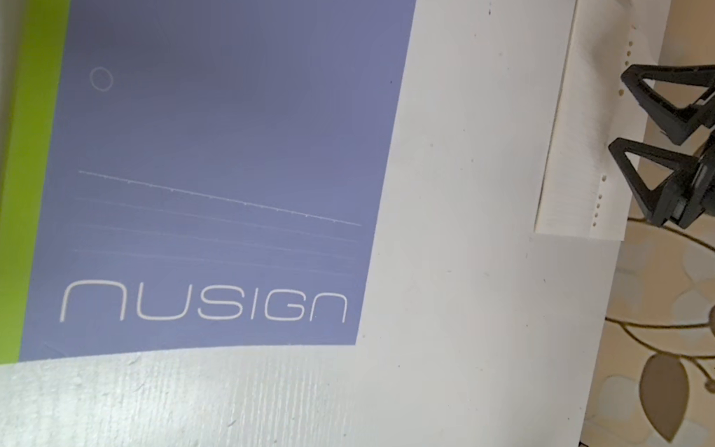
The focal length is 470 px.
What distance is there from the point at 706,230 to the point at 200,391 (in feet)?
2.307

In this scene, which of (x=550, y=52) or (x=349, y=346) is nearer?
(x=349, y=346)

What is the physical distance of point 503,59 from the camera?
13.00 inches

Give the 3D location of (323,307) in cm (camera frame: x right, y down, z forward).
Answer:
(-1.7, 3.9, 23.3)

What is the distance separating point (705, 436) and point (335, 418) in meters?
0.624

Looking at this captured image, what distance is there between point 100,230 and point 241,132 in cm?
6.3

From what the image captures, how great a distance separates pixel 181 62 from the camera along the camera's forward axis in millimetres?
160

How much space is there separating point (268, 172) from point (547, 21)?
0.929 ft

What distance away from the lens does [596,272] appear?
0.579 m

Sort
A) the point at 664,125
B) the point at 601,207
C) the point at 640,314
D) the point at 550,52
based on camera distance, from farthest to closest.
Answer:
the point at 640,314 > the point at 601,207 > the point at 664,125 > the point at 550,52

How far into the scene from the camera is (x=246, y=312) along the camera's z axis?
0.197 meters

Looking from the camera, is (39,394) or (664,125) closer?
(39,394)

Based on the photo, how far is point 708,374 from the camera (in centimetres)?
63.5

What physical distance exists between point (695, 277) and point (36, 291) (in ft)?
2.476

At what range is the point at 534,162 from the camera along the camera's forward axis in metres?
0.395

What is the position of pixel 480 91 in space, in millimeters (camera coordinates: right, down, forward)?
(79, -80, 313)

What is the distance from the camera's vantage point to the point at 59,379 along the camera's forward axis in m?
0.144

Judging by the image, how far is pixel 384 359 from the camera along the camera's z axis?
279 mm

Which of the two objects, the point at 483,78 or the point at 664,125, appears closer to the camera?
the point at 483,78

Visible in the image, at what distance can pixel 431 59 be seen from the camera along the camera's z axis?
269 millimetres

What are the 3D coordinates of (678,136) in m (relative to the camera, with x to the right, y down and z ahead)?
(0.269, -0.068, 0.414)

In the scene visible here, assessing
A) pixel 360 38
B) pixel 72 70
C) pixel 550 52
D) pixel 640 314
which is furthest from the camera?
pixel 640 314

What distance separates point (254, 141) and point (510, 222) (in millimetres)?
252
